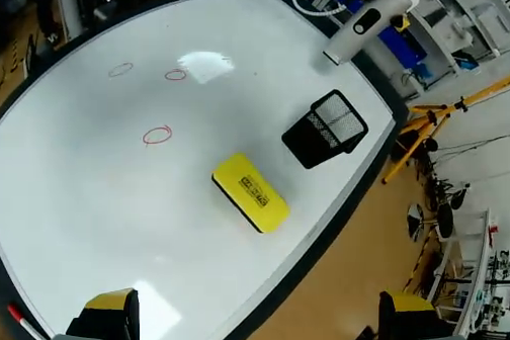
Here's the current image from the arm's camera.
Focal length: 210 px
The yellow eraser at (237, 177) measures 49 millimetres across.
